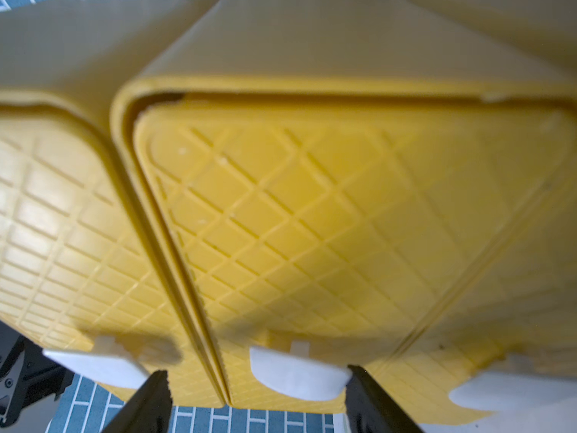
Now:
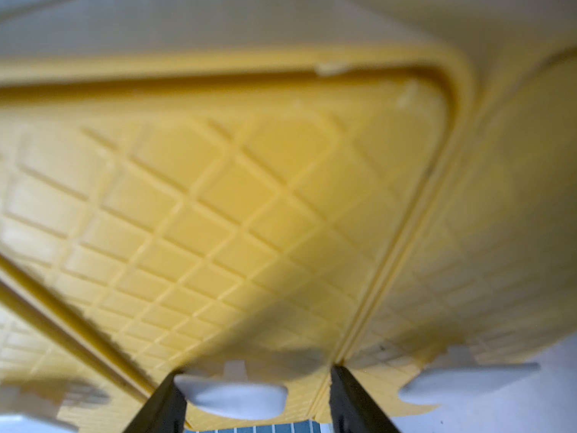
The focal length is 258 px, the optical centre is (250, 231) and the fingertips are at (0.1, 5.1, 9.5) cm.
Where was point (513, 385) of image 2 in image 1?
[574, 398]
